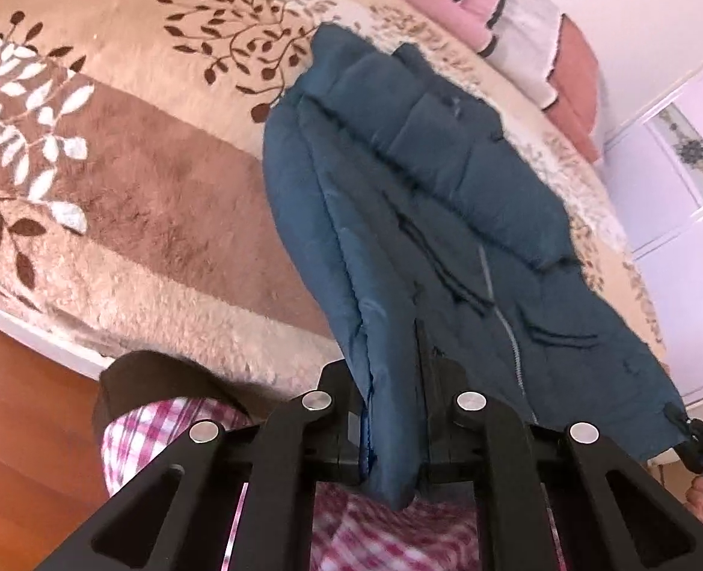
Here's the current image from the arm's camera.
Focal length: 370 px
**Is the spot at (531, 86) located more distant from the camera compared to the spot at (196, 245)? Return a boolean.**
True

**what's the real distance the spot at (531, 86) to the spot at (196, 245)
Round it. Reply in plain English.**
The direct distance between the spot at (531, 86) and the spot at (196, 245) works out to 122 centimetres.

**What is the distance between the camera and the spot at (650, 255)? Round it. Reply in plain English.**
The depth of the spot at (650, 255) is 144 centimetres.

